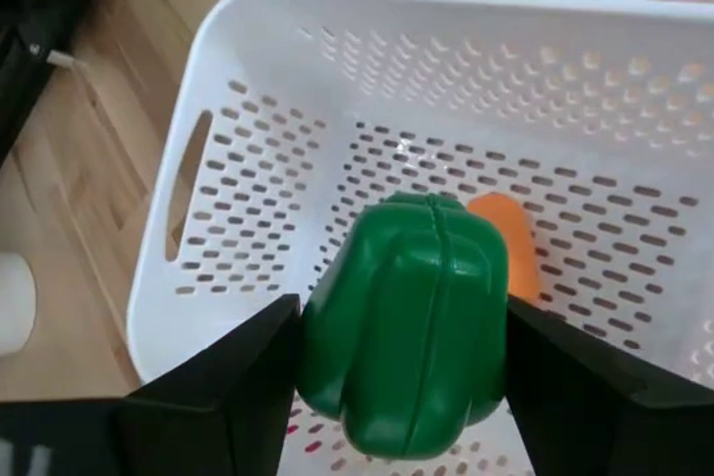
The horizontal direction the white tub seen at [669, 120] must move in the image to reach the green pepper seen at [407, 321] is left.
toward the green pepper seen at [407, 321], the camera-relative depth direction for the white tub seen at [669, 120]: closer
The white tub seen at [669, 120] is the target; the vertical direction the green pepper seen at [407, 321] needs to travel in the image is up.
